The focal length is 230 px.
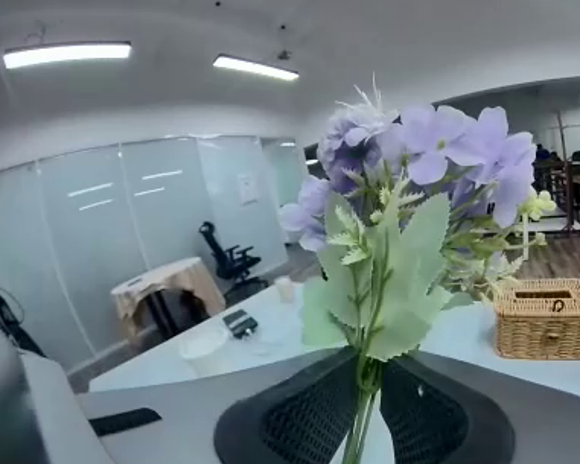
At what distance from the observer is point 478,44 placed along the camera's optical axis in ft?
6.298

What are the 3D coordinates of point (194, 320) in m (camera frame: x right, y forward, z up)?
(-1.248, 2.891, -1.076)

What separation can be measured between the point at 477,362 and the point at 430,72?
3856 millimetres

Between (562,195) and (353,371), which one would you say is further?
(562,195)

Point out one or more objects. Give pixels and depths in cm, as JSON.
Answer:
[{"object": "blooms", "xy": [423, 165], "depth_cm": 8.8}]

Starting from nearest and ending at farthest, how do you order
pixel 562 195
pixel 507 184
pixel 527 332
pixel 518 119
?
pixel 507 184 < pixel 527 332 < pixel 562 195 < pixel 518 119

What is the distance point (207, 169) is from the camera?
363.1 centimetres

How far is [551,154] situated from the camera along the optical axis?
2.199 metres

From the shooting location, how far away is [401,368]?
0.074 metres

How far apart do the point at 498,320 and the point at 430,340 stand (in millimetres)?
154

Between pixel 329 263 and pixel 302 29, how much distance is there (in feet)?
13.914

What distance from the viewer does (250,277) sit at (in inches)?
142.30

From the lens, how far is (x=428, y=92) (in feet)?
8.920

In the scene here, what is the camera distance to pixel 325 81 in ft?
12.463

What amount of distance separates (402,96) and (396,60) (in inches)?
23.13

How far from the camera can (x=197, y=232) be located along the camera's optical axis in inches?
136.29

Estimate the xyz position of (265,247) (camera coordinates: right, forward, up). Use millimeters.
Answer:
(-419, 4066, -257)

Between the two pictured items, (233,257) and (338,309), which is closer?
(338,309)
